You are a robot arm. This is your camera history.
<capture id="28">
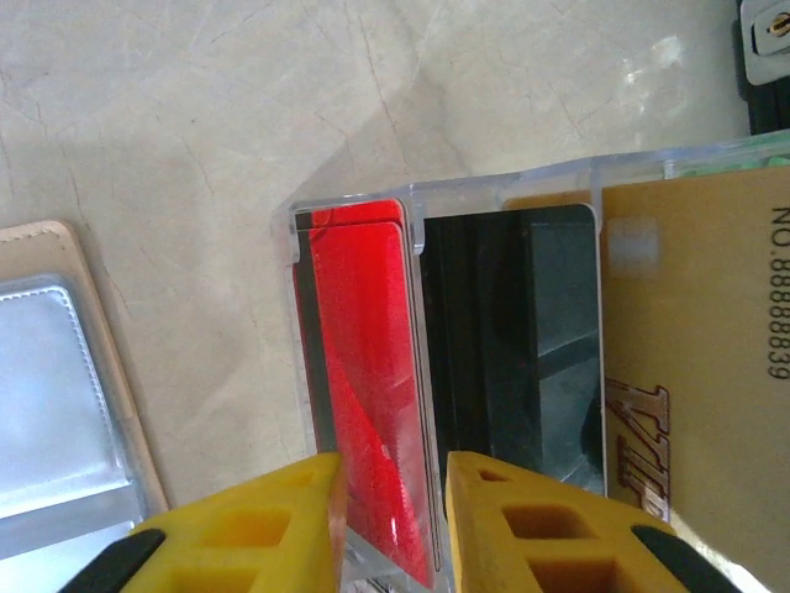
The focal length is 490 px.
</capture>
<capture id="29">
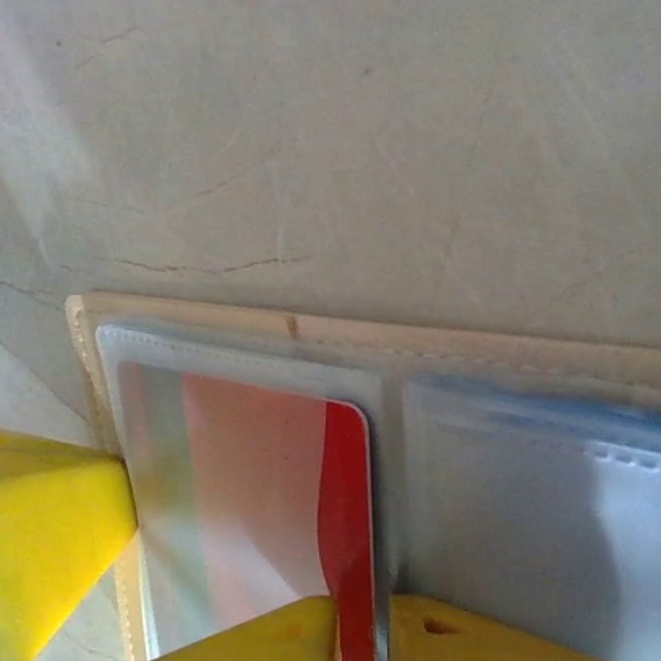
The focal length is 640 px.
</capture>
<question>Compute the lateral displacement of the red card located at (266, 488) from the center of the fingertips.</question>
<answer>1.5 cm to the left.</answer>
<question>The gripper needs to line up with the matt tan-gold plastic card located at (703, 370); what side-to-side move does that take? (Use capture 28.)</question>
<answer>4.9 cm to the right.</answer>
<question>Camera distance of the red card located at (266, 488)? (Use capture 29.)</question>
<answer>10.1 cm.</answer>
